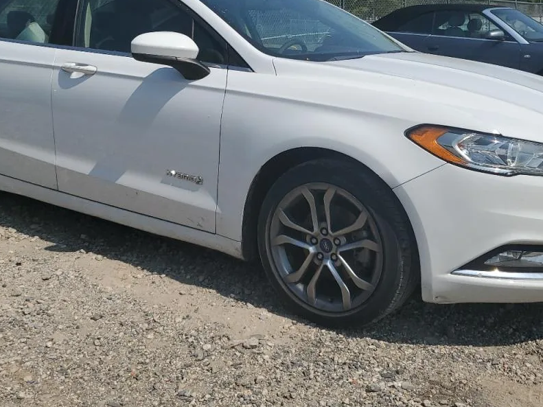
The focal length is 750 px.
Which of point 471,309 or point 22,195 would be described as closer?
point 471,309

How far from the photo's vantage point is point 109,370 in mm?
2910

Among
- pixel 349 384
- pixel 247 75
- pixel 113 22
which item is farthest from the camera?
pixel 113 22

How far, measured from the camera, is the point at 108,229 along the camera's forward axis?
4.55 m

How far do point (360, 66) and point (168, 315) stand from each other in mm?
1424

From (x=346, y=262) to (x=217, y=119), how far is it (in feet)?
2.88

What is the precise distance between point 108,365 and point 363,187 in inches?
48.1

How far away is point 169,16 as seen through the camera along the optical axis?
147 inches

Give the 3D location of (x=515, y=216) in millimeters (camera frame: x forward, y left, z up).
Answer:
(2817, -918, -48)

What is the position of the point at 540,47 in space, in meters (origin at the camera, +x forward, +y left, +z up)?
(9.31, -3.39, 1.96)

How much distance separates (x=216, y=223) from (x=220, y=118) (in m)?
0.49

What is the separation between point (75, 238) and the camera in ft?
14.4

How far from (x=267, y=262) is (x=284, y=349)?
1.41 feet

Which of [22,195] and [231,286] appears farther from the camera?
[22,195]

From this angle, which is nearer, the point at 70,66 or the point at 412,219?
the point at 412,219

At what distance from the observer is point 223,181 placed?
3404mm

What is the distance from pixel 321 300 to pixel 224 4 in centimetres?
157

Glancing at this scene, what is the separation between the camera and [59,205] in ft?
13.8

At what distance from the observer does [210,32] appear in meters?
3.57

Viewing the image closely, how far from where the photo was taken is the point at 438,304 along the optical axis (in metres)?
3.36

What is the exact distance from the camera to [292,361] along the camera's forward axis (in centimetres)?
298

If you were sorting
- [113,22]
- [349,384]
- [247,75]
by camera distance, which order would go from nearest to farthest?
[349,384] → [247,75] → [113,22]

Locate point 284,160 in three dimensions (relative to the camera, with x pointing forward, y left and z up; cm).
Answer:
(325, -6, 19)
